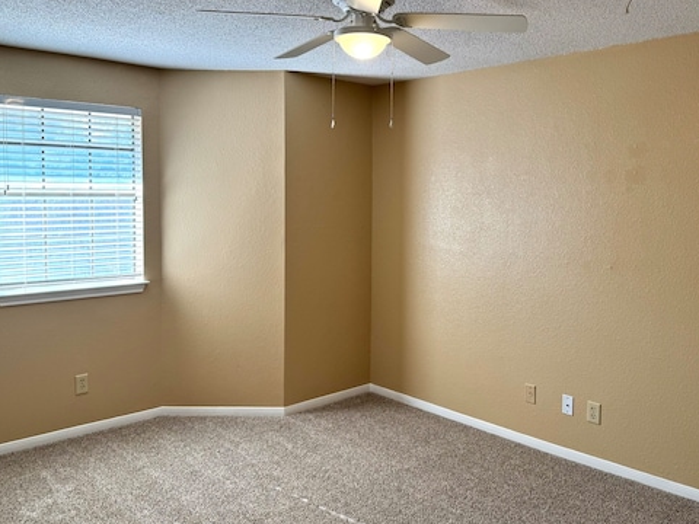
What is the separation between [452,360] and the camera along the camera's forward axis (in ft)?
13.9

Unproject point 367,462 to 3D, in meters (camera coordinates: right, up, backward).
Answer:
(0.10, -1.09, -3.60)

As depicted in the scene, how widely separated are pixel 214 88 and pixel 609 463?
320cm

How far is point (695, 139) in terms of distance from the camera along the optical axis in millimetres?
2994

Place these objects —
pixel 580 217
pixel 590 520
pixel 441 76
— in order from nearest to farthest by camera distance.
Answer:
pixel 590 520
pixel 580 217
pixel 441 76

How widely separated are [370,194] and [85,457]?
2.46 metres

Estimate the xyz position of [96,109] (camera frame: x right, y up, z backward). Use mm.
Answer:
(-1516, 916, -3896)

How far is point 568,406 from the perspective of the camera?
11.8 ft

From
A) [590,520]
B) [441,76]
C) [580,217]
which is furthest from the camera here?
[441,76]

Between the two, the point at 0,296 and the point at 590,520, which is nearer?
the point at 590,520

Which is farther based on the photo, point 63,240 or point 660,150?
point 63,240

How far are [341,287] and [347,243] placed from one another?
0.31 metres

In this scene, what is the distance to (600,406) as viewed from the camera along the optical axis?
11.3 ft

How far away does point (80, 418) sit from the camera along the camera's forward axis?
3.99 metres

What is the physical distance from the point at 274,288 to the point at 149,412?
1124 millimetres

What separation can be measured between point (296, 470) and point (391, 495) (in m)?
0.56

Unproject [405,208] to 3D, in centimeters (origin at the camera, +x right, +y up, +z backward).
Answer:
(39, 37, -447)

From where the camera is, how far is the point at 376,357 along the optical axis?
478 centimetres

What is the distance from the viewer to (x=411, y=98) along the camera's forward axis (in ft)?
14.3

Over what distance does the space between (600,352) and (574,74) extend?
4.94 feet

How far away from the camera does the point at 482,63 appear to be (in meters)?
3.70

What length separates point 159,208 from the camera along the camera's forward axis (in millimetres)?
4216

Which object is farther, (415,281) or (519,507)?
(415,281)
